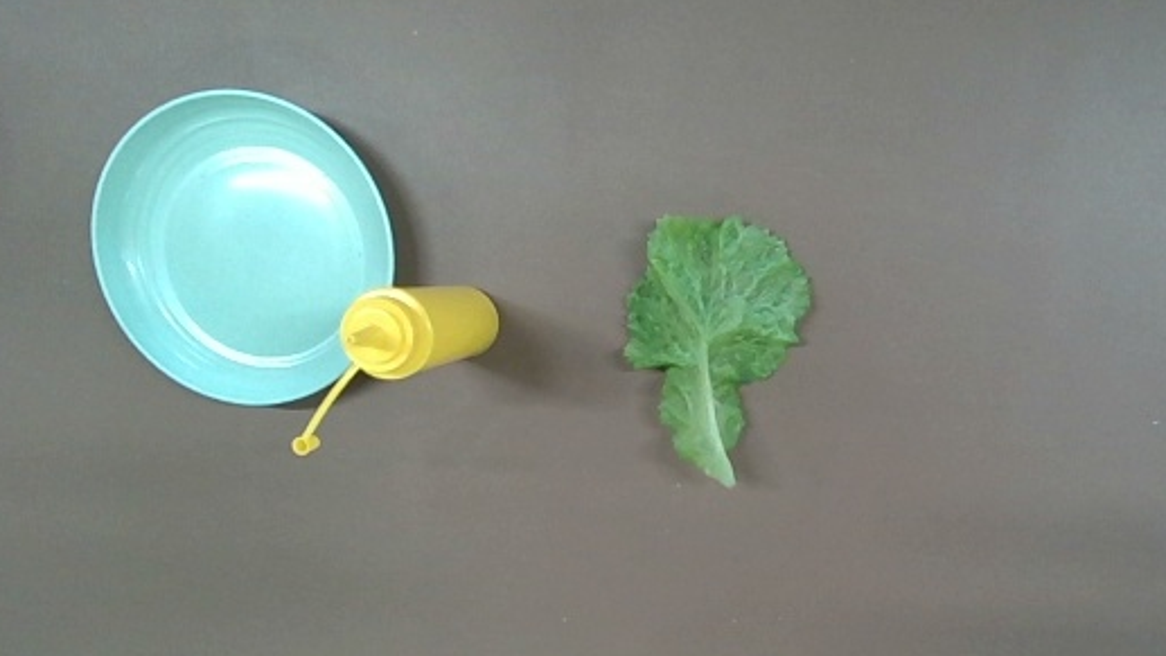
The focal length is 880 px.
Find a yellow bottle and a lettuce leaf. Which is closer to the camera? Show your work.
Yellow bottle: pixel (425, 328), depth: about 45.0 cm
Lettuce leaf: pixel (711, 332), depth: about 56.3 cm
Compare the depths: 45.0 < 56.3
Closer: yellow bottle
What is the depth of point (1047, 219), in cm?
55.8
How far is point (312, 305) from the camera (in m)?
0.580
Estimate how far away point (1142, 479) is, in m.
0.587
